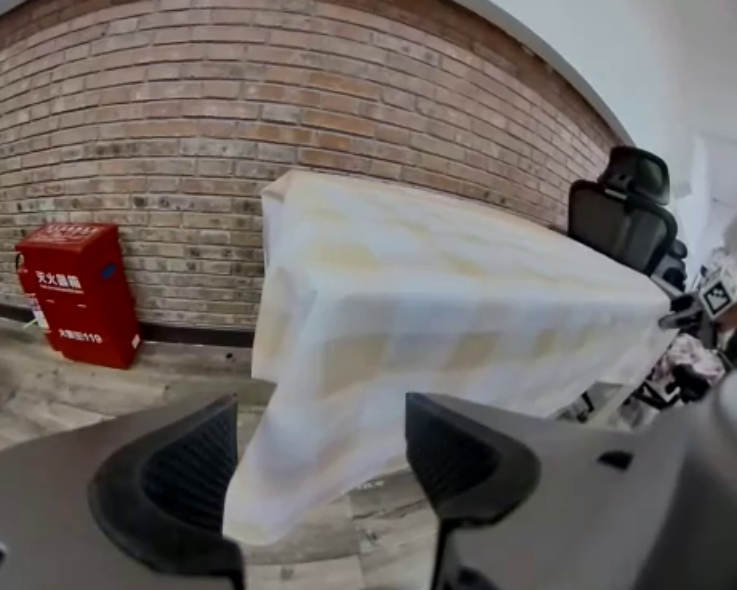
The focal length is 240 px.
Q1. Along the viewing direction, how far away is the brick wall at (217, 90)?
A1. Somewhere near 47.6 centimetres.

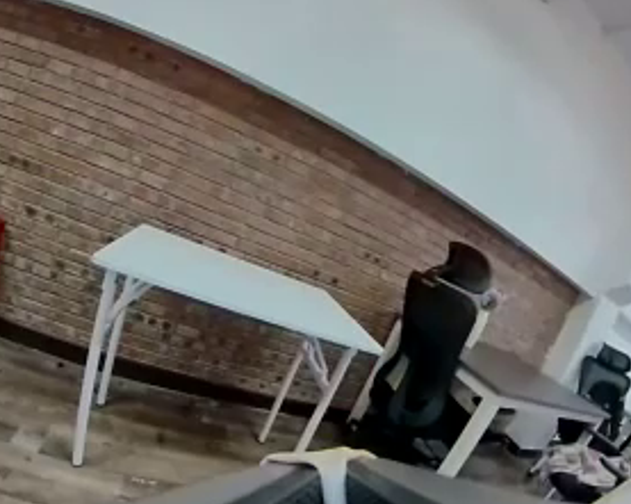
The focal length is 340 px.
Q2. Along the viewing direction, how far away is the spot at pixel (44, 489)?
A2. Somewhere near 74.1 centimetres.

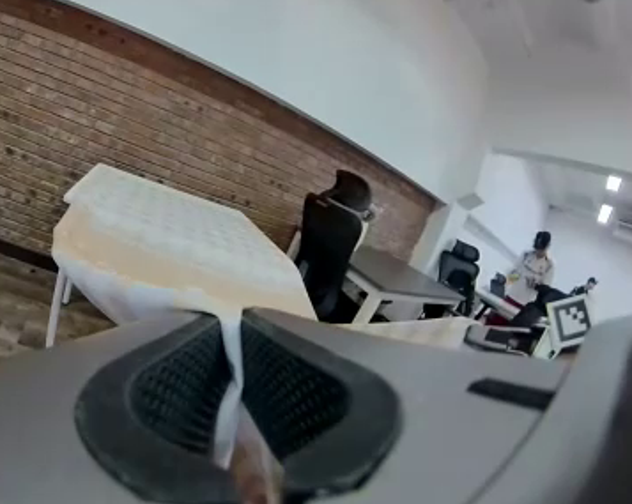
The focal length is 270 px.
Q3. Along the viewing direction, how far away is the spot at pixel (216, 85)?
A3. Somewhere near 119.3 centimetres.

